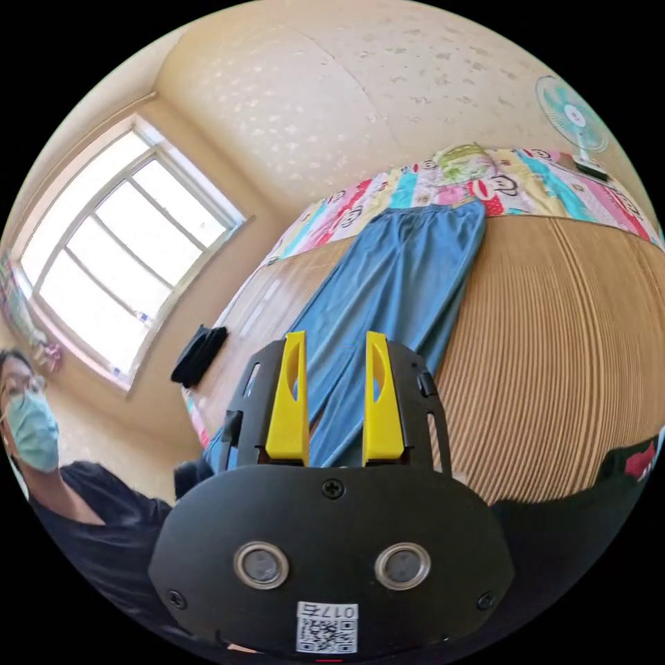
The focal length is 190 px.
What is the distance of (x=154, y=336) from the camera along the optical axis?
1.07m

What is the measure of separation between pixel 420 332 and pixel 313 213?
1273mm

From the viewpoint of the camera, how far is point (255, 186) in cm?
137.7

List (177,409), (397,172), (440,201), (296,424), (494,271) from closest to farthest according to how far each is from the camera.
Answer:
(296,424), (494,271), (440,201), (397,172), (177,409)

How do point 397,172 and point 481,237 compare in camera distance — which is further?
point 397,172

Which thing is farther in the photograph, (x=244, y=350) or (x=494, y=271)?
(x=244, y=350)

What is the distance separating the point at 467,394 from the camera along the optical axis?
0.20m

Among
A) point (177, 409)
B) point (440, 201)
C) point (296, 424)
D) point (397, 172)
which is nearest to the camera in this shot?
point (296, 424)

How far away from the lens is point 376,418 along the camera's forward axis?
2.75 inches

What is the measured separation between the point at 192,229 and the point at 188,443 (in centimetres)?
185.1

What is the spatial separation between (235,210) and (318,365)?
1.74 m

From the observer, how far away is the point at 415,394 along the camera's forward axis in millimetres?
78

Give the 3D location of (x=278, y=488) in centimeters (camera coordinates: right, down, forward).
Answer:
(-1.4, 4.1, 4.4)

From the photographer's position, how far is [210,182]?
3.734 ft

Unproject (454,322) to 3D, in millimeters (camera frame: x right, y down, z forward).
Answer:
(193, -26, 266)

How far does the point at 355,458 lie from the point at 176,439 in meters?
1.74

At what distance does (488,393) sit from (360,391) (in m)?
0.19

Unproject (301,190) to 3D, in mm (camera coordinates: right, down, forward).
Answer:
(-225, -1195, 1284)

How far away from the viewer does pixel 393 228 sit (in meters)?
0.49

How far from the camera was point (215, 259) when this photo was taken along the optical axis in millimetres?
1315

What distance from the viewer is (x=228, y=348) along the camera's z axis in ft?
2.38

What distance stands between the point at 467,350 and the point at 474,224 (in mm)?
323

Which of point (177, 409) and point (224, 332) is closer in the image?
point (224, 332)
